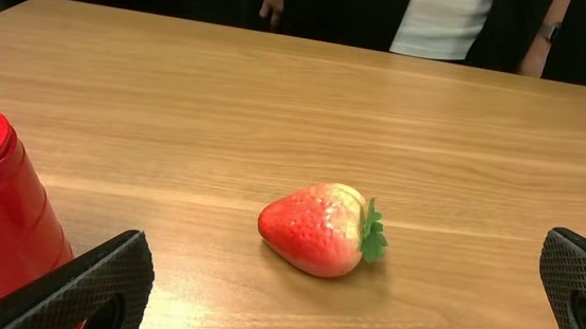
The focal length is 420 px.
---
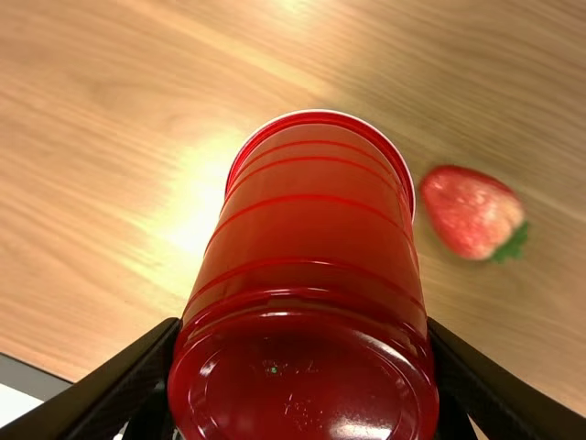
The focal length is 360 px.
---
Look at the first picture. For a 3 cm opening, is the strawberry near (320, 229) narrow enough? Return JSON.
{"result": false}

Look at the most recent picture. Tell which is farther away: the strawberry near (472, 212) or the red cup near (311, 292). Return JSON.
{"result": "strawberry"}

